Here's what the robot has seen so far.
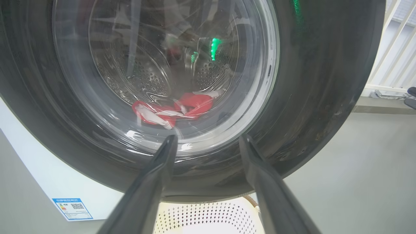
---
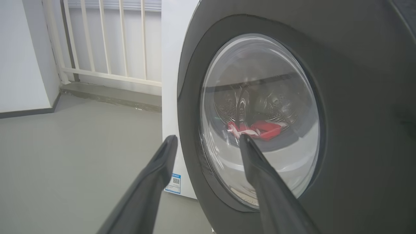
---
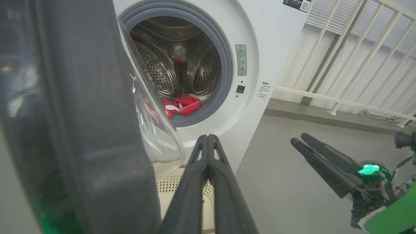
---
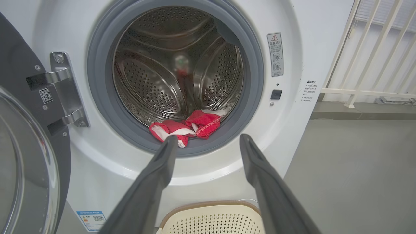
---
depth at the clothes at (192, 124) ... 18.5 inches
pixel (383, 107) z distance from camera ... 60.6 inches
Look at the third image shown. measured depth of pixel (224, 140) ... 21.7 inches
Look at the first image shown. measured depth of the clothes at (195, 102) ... 14.2 inches
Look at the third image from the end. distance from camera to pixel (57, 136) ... 38.7 inches
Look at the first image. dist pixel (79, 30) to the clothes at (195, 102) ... 9.1 inches
